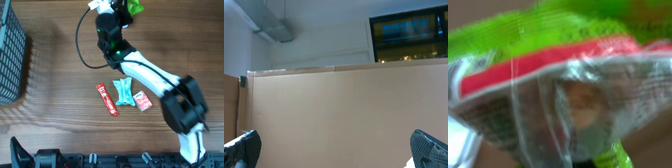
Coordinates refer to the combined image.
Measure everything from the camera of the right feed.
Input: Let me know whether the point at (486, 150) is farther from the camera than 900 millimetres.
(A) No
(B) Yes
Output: (A) No
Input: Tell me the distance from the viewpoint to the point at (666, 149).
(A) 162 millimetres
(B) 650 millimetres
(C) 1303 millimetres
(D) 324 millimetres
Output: (B) 650 millimetres
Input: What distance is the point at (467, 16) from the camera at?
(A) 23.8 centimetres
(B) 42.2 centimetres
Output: (A) 23.8 centimetres
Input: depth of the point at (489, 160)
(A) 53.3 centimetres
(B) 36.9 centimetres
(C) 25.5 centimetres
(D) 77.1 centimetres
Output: (B) 36.9 centimetres
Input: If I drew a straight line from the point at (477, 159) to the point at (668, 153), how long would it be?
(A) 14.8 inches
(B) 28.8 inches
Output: (B) 28.8 inches
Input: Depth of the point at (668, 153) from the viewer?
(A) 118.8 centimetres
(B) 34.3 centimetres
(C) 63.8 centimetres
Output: (C) 63.8 centimetres
